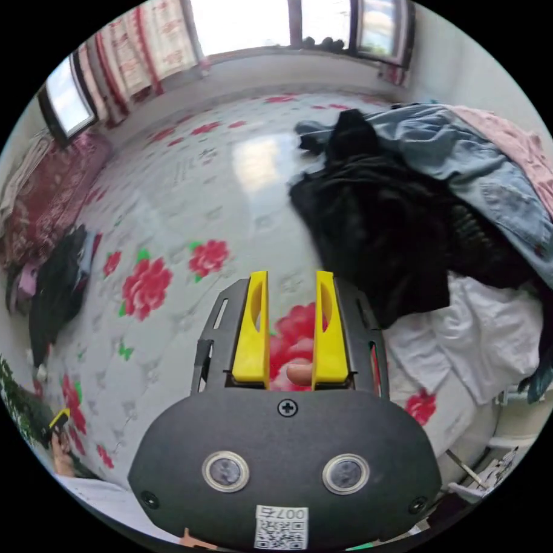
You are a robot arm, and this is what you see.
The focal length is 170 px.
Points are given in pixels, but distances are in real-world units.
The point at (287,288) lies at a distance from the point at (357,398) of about 17 centimeters.
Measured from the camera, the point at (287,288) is 21 centimeters away.
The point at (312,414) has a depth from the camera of 4 centimeters.
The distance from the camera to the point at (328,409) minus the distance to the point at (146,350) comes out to -16 centimeters.
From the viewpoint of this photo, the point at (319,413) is 4 centimeters away.
